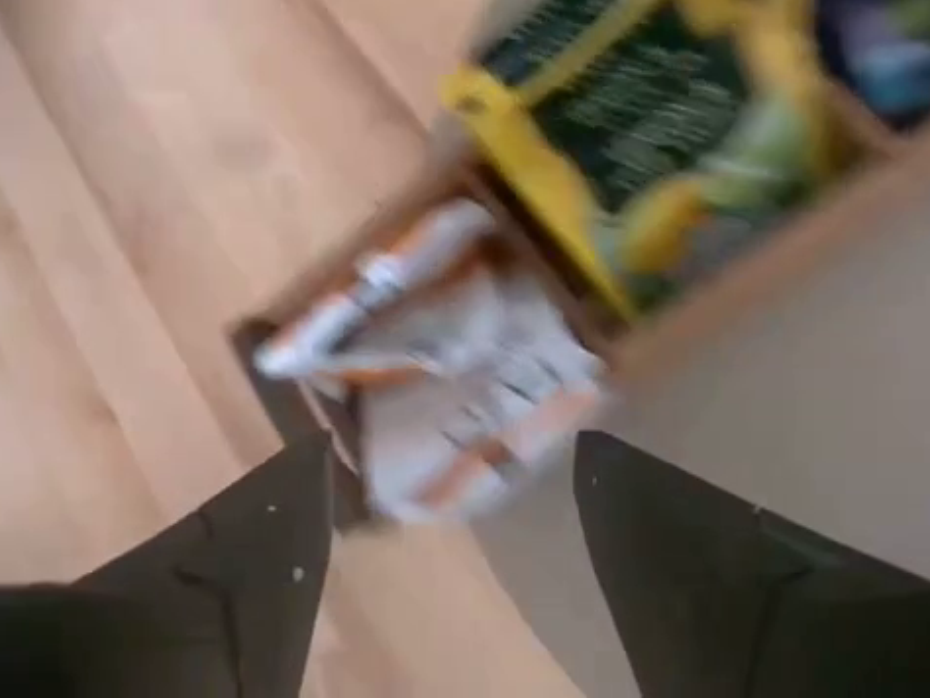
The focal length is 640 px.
TCP approach distance the orange-and-white sachets at <446, 385> ... 5.0 centimetres
